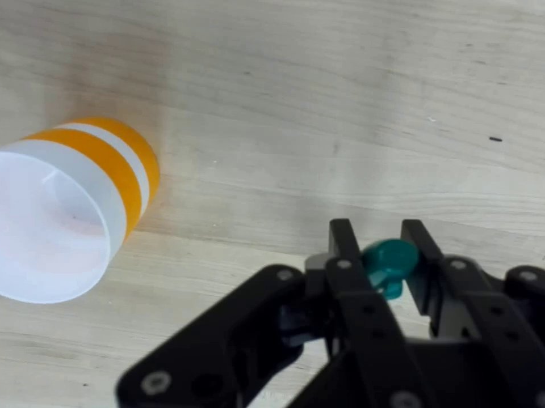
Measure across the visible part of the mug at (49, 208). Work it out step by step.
Real size: about 7.5 cm
Endpoints: (30, 136), (73, 297)
Apparent size = sqrt((73 - 30)^2 + (297 - 136)^2) = 167 px
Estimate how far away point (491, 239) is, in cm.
28.1
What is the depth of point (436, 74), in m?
0.238
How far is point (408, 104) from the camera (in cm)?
24.4
